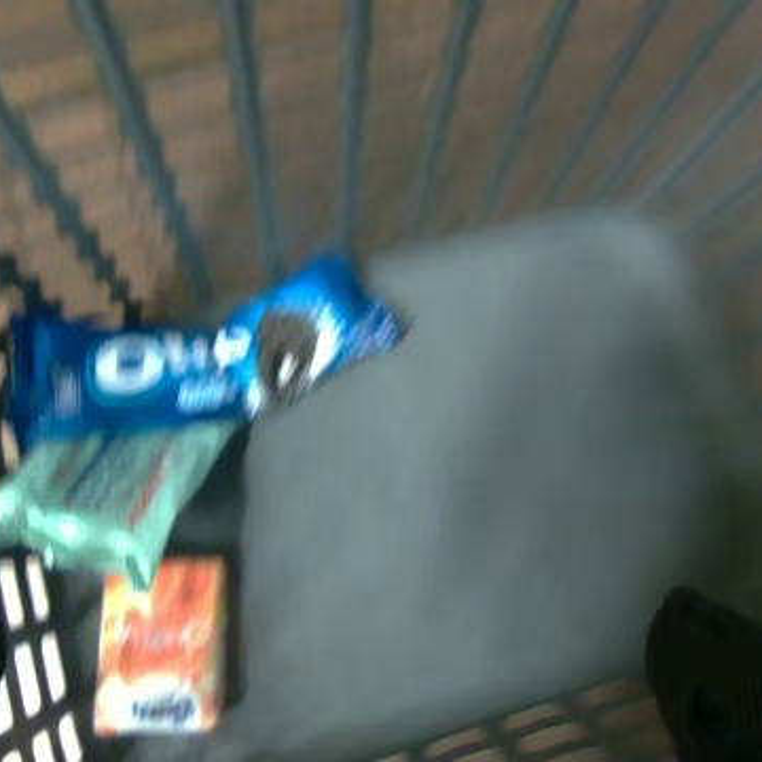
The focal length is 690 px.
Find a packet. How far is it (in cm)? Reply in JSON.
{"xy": [102, 379], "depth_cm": 30.0}
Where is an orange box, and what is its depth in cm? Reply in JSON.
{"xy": [159, 652], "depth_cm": 30.8}
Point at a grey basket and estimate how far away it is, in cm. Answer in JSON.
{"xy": [89, 157], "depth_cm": 21.9}
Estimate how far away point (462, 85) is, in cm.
23.9
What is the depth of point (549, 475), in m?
0.35
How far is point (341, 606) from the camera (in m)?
0.33
